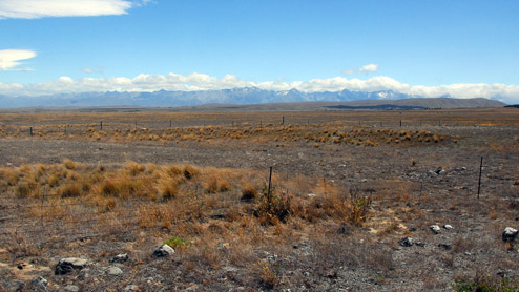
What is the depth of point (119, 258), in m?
7.309
